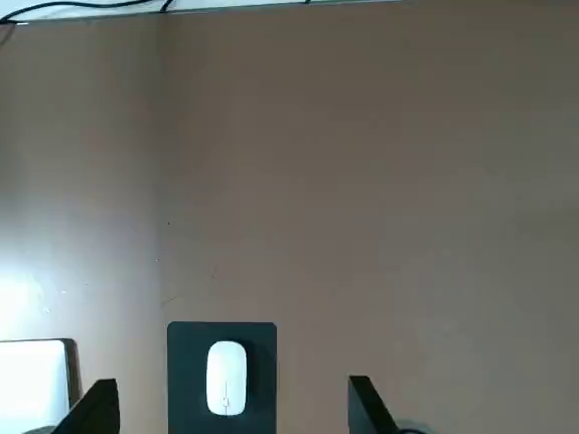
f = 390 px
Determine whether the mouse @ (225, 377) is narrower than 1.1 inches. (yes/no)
no
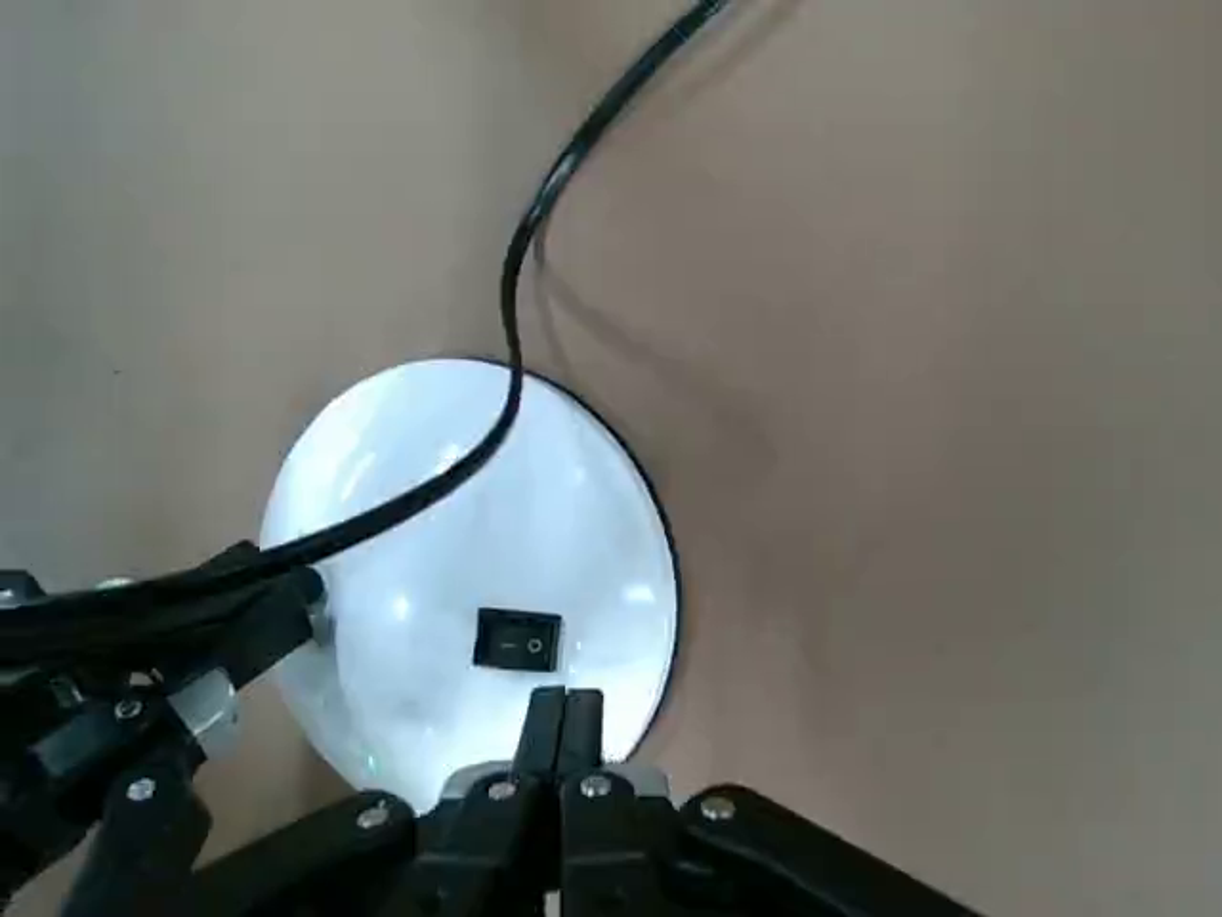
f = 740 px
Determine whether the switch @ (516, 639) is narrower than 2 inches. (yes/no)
yes
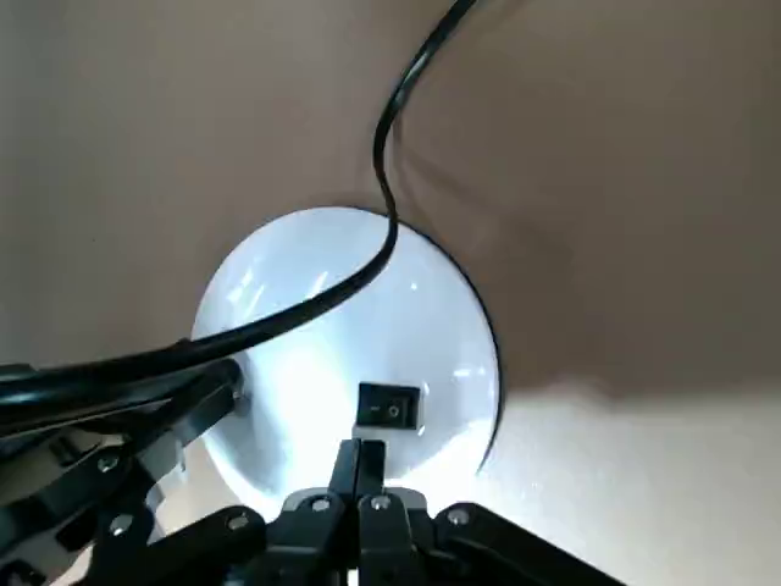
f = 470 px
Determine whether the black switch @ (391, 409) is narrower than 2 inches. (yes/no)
yes
